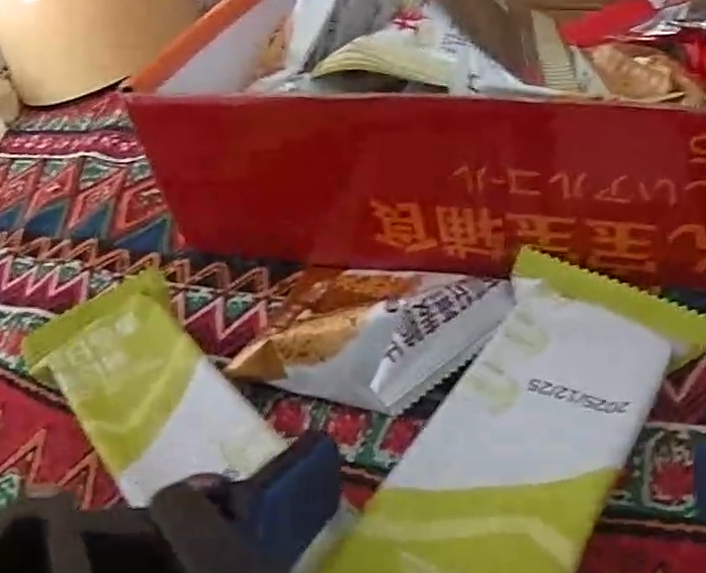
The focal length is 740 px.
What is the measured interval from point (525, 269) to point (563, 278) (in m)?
0.01

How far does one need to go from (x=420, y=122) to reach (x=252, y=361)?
0.08 metres

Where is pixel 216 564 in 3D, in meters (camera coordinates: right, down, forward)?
(-0.016, 0.030, 0.076)

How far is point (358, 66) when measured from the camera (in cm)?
23.0

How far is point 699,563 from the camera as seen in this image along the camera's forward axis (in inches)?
5.69

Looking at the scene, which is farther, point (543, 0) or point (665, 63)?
point (543, 0)

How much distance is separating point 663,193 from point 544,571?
0.333 ft

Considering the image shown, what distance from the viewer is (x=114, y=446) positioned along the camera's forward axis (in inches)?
7.44

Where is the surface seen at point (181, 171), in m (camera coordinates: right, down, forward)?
(-0.059, -0.038, 0.245)

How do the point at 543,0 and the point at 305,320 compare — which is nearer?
the point at 305,320

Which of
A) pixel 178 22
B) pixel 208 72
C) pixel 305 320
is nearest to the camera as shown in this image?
pixel 305 320

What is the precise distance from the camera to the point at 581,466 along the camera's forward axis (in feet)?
0.47

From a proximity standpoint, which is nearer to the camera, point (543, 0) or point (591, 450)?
point (591, 450)

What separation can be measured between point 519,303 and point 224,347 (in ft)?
0.33

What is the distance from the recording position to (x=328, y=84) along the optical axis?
9.20 inches

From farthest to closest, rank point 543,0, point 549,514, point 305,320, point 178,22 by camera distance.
1. point 178,22
2. point 543,0
3. point 305,320
4. point 549,514

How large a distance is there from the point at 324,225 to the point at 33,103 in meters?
0.31

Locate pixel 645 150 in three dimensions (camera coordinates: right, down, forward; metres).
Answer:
(0.070, -0.033, 0.167)

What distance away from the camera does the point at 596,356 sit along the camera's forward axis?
16.9 cm

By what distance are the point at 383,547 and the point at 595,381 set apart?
0.213ft

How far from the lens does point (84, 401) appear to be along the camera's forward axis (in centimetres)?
20.4

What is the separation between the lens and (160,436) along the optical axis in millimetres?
189

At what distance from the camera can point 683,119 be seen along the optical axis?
15.5 cm
